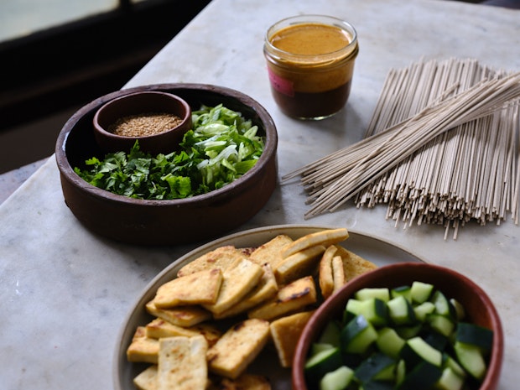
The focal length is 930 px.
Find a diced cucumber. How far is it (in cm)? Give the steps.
Position in the image: (470, 359)
Edge pixels: (457, 341), (483, 377)
Size in pixels = √((483 − 457)² + (377 − 341)²) = 44 px
Physical size ≈ 2.9 cm
Depth = focal length × physical size / size in pixels = 930 × 2.9 / 44 = 61.3 cm
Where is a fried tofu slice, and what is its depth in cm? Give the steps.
Position in the image: (175, 330)
Edge pixels: (146, 328), (221, 334)
Size in pixels = √((221 − 146)² + (334 − 328)²) = 75 px
Physical size ≈ 5.5 cm
Depth = focal length × physical size / size in pixels = 930 × 5.5 / 75 = 68.2 cm
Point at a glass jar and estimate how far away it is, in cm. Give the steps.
Position in the image: (310, 65)
Edge pixels: (308, 118), (313, 15)
Size in pixels = √((313 − 308)² + (118 − 15)²) = 103 px
Physical size ≈ 10.2 cm
Depth = focal length × physical size / size in pixels = 930 × 10.2 / 103 = 92.1 cm
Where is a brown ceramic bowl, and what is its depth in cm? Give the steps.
Position in the image: (166, 211)
Edge pixels: (62, 188), (277, 169)
Size in pixels = √((277 − 62)² + (188 − 169)²) = 216 px
Physical size ≈ 18.3 cm
Depth = focal length × physical size / size in pixels = 930 × 18.3 / 216 = 78.8 cm
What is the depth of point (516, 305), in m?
0.736
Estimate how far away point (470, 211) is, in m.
0.800
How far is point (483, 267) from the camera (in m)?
0.771
